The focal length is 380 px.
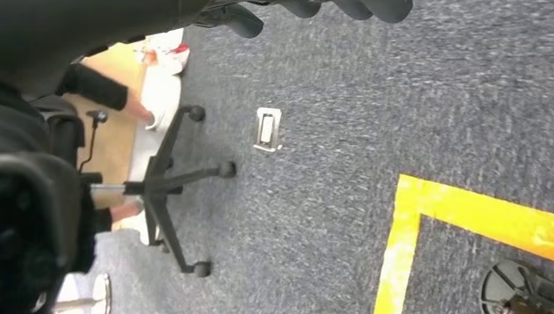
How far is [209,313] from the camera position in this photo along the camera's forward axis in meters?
1.165

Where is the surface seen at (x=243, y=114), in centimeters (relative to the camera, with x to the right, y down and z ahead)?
(-9.2, -12.0, 108.4)

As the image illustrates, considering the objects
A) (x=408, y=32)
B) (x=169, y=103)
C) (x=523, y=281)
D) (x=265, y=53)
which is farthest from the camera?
(x=169, y=103)

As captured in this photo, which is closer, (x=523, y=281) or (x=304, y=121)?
(x=523, y=281)

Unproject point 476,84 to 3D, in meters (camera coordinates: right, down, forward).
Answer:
(0.317, -0.114, 0.574)

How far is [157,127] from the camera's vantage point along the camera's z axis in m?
1.490

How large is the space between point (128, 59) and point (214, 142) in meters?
0.667

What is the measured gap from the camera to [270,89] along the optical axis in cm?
99.3

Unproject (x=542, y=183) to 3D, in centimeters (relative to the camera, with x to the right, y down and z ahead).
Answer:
(36.5, 3.7, 49.3)

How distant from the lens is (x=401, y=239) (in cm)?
67.2

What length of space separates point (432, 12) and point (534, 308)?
19.06 inches

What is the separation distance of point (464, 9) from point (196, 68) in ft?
3.072

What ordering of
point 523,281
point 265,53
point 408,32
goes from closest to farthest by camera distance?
point 523,281
point 408,32
point 265,53

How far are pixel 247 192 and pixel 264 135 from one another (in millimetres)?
164

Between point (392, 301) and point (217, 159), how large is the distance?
67.7 centimetres

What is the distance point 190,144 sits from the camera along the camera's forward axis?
1315mm

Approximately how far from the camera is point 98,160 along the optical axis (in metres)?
1.543

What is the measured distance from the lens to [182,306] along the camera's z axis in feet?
4.276

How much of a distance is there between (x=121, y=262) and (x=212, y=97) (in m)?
0.995

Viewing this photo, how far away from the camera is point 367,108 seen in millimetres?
746

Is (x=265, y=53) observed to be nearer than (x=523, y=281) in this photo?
No

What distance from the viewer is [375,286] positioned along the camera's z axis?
713mm

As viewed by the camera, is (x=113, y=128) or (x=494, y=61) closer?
(x=494, y=61)
